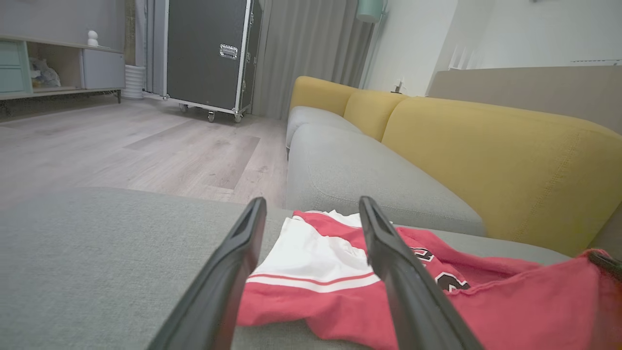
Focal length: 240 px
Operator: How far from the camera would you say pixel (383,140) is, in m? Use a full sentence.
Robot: Measured from the camera, pixel (383,140) is 1.639 m away.
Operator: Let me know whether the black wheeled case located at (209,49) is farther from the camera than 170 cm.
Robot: yes
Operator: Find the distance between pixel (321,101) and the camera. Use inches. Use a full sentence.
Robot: From the lens, pixel (321,101) is about 104.5 in away.
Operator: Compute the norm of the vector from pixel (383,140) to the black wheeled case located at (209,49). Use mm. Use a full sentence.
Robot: distance from pixel (383,140) to the black wheeled case located at (209,49) is roughly 1785 mm
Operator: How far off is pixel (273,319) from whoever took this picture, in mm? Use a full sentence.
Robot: The z-distance from the camera to pixel (273,319) is 183 mm.
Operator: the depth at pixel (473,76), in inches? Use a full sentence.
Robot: Looking through the camera, pixel (473,76) is about 52.9 in away.
